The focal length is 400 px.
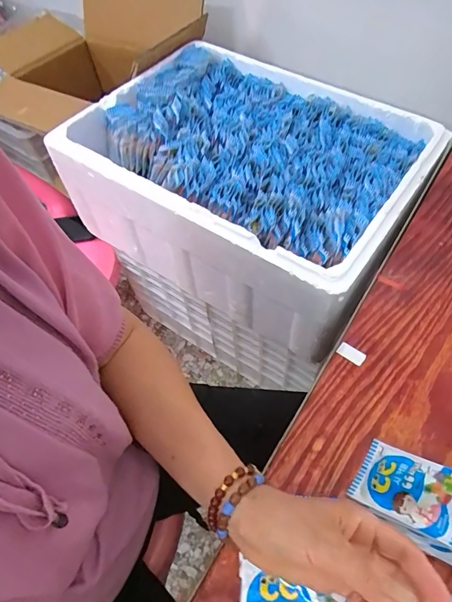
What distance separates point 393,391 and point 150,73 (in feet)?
2.426

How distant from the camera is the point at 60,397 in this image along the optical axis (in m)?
0.254

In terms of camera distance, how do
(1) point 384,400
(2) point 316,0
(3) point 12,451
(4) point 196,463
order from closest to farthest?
(3) point 12,451
(4) point 196,463
(1) point 384,400
(2) point 316,0

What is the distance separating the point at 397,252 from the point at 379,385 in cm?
19.4

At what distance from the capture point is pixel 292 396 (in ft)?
2.041

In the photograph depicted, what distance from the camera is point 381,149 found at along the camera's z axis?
667 mm

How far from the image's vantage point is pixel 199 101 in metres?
0.784

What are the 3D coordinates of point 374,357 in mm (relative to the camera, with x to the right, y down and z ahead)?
(176, 67, 466)

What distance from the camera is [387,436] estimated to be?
1.384ft

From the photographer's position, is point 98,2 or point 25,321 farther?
point 98,2

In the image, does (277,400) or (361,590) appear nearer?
(361,590)

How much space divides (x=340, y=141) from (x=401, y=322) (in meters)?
0.355

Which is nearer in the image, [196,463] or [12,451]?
[12,451]

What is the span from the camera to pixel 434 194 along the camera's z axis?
58.5 cm

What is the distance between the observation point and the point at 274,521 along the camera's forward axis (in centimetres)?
28.3

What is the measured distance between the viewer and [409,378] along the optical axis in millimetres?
451

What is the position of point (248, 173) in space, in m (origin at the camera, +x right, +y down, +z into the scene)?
(0.038, -0.211, 0.669)

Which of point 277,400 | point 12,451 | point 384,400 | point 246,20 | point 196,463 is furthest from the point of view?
point 246,20

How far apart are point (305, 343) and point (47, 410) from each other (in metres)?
0.449

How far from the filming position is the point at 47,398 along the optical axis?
0.810ft

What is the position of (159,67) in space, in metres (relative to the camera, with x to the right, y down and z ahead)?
(-0.132, -0.466, 0.819)

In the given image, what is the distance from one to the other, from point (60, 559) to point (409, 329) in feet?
1.397

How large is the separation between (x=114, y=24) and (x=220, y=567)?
3.983 feet
